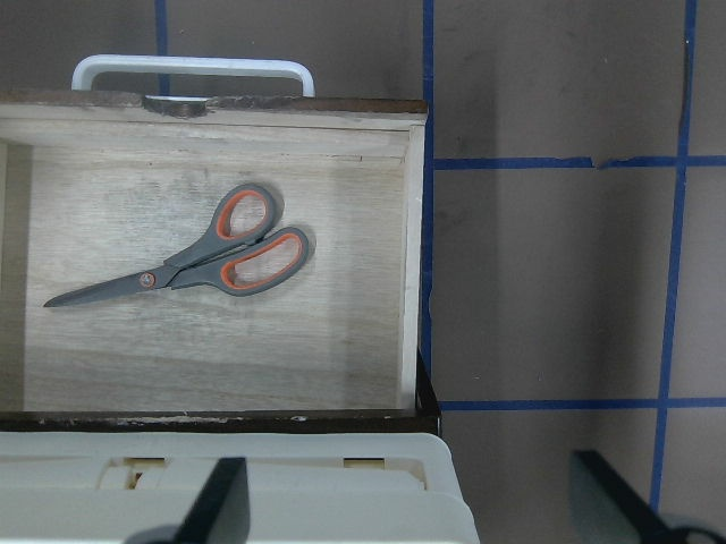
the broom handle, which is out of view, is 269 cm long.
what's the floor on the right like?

grey with blue lines

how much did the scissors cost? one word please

unknown

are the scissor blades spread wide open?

no, they're closed

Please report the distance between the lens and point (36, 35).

Approximately 47.1 cm.

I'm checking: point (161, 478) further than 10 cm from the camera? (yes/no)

Yes

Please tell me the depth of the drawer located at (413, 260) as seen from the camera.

That's 34.4 cm.

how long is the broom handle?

269 cm

